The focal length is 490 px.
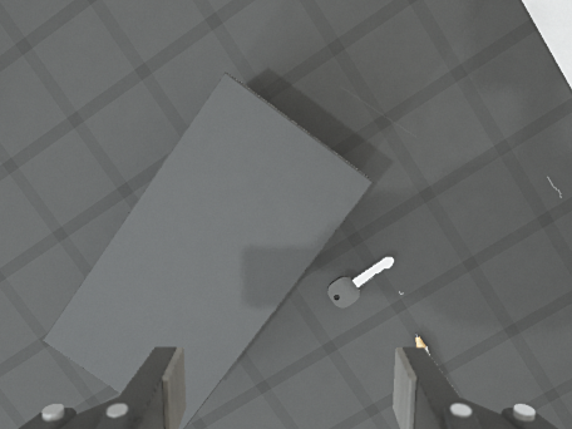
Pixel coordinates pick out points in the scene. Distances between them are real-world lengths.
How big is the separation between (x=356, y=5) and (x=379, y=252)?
0.152 m

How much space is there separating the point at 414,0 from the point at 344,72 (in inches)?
2.28

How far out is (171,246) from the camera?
25.0 centimetres

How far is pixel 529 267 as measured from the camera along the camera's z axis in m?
0.310

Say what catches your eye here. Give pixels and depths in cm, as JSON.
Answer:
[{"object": "key", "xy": [351, 285], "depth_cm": 31.5}, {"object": "box", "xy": [210, 245], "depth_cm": 24.8}]

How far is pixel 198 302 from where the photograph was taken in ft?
0.833

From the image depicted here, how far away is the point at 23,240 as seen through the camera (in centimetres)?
32.6

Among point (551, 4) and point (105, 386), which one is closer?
point (105, 386)

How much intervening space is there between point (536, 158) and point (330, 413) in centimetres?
21.4

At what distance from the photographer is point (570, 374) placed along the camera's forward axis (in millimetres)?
320

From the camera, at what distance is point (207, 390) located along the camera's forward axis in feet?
0.859

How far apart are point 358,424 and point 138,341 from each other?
0.547 ft

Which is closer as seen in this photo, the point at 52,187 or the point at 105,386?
the point at 52,187

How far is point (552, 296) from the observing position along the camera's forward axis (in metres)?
0.312

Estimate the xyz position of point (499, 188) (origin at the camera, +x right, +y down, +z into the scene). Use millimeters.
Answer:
(134, -16, 302)

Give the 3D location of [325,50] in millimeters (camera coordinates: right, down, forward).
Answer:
(24, -99, 294)

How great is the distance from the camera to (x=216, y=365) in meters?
0.259

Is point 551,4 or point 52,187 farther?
point 551,4
